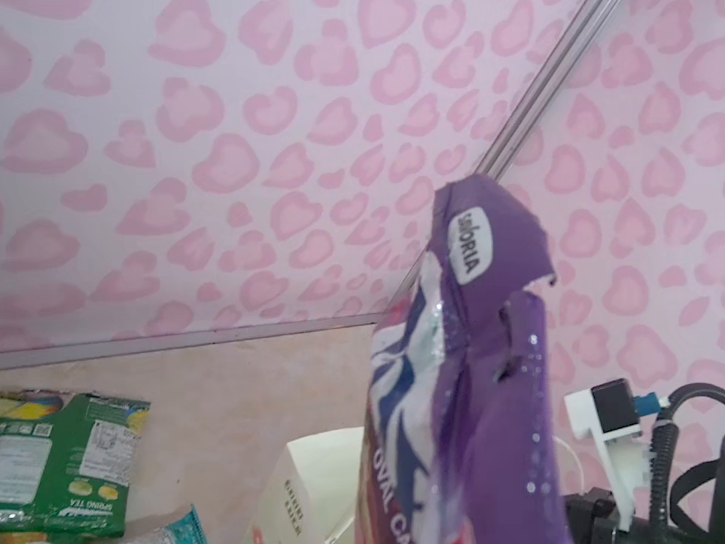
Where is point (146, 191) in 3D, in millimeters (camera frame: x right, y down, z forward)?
(-212, -73, 603)

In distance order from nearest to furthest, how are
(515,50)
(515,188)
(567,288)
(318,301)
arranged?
(515,50), (567,288), (515,188), (318,301)

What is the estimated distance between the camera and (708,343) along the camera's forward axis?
23.60 inches

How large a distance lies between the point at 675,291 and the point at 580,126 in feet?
0.895

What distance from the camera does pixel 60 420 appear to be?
565mm

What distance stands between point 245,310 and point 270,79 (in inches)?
13.25

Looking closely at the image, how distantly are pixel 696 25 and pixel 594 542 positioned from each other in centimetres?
64.1

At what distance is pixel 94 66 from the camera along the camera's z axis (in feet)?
1.658

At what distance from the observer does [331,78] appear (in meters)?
0.612

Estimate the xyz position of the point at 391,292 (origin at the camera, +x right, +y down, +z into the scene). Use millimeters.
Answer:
(62, 40, 976)

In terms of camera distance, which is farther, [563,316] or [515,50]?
[563,316]

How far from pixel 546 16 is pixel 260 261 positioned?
0.504m

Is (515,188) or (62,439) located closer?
(62,439)

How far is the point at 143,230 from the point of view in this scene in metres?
0.633

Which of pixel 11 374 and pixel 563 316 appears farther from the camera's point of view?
pixel 563 316

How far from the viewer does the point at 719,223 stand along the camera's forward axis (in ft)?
1.934

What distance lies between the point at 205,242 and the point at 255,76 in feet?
0.675

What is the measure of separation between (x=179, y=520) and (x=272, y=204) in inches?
13.93

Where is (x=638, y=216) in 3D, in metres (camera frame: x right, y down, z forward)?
(0.398, -0.077, 0.671)

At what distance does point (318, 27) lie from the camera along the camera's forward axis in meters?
0.567

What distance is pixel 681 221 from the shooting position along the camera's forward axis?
626 millimetres

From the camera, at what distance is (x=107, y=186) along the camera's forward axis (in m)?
0.581

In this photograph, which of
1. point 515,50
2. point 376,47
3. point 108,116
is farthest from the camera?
point 515,50
